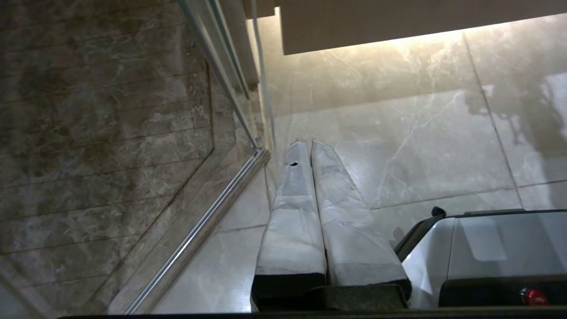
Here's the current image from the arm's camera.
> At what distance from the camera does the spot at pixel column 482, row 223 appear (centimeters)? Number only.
41.9
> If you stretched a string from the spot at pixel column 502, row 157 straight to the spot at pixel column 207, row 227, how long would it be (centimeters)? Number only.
70.9
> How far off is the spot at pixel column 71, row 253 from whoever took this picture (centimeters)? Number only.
66.0
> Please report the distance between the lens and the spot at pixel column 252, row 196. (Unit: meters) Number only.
0.687
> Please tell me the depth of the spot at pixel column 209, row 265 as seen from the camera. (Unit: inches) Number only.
25.6
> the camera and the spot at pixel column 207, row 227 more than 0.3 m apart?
yes
